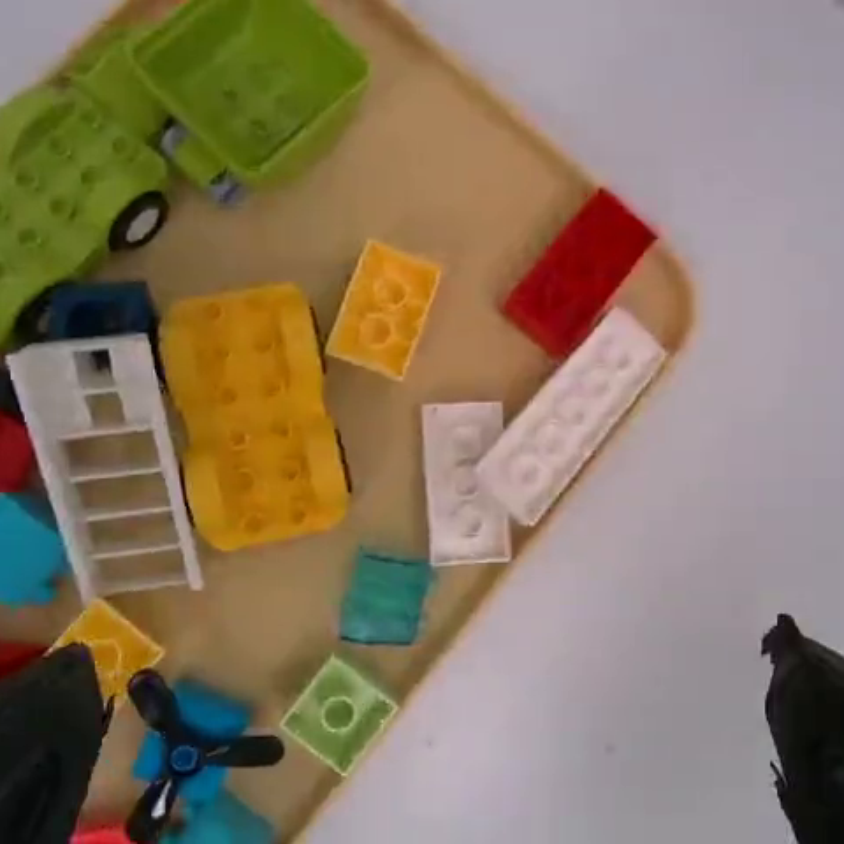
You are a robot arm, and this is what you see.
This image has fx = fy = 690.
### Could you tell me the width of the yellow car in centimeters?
Approximately 5.3 cm

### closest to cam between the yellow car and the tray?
The yellow car

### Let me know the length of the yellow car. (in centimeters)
Approximately 9.7 cm

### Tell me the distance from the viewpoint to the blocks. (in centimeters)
Approximately 27.9 cm

